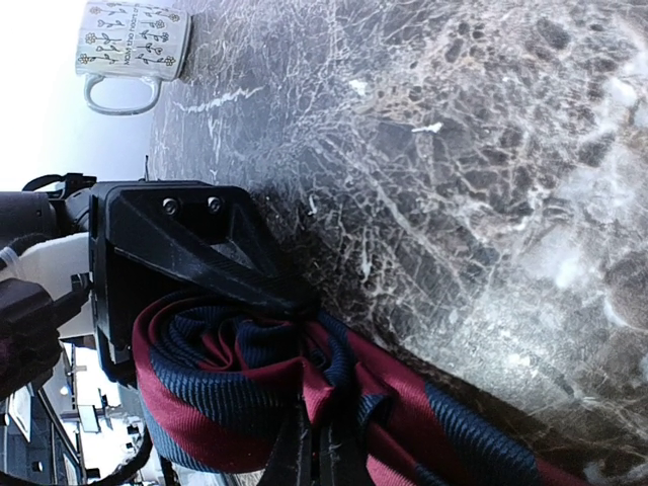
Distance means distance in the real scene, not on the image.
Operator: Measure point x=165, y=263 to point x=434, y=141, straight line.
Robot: 8.5 centimetres or so.
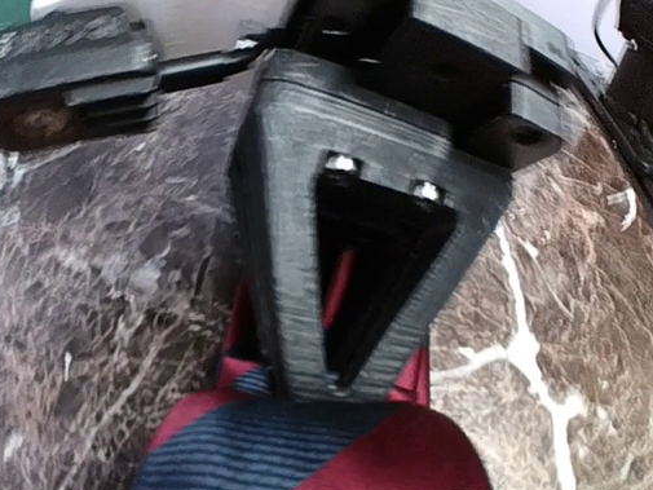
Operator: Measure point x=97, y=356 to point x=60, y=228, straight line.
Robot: 6.0 centimetres or so.
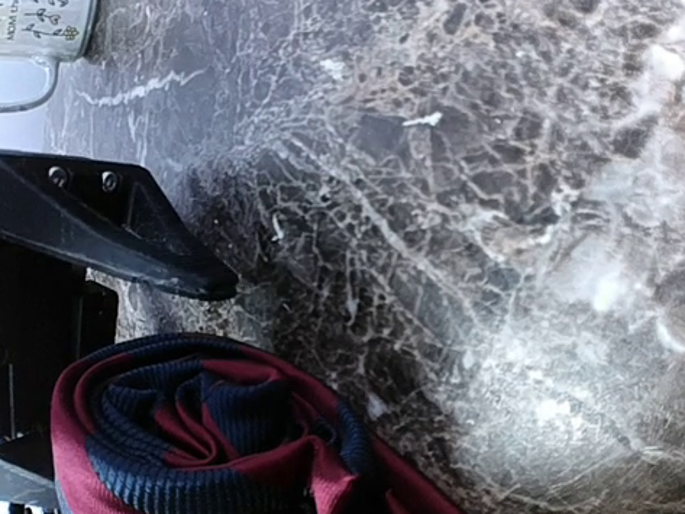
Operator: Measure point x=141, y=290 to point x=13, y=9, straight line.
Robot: 23.8 centimetres or so.
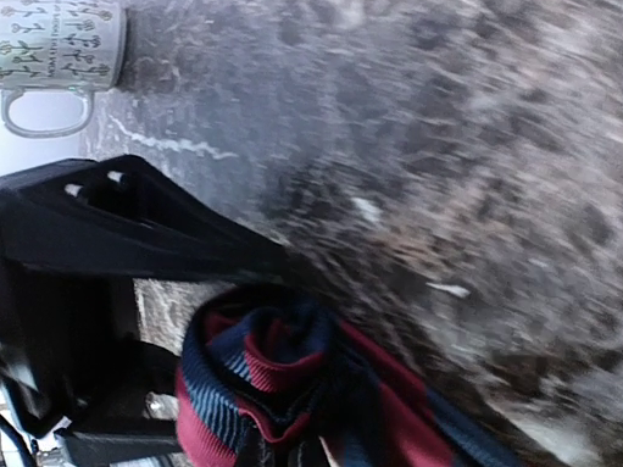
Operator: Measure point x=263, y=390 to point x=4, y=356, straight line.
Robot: 9.4 centimetres or so.
